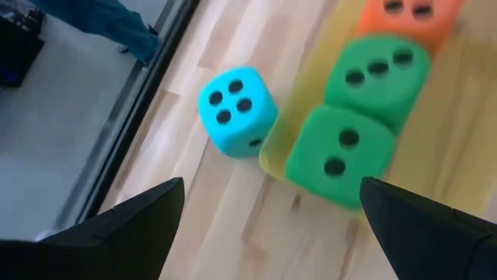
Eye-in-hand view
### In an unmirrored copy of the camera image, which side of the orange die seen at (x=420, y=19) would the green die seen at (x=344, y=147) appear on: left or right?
Left

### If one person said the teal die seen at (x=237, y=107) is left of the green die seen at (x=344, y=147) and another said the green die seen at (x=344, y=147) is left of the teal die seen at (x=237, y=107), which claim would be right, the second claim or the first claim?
The first claim

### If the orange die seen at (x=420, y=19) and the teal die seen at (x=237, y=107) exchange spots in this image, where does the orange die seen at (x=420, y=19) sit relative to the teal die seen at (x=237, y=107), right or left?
Left

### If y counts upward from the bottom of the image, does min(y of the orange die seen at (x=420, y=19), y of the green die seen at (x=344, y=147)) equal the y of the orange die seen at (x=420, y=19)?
No

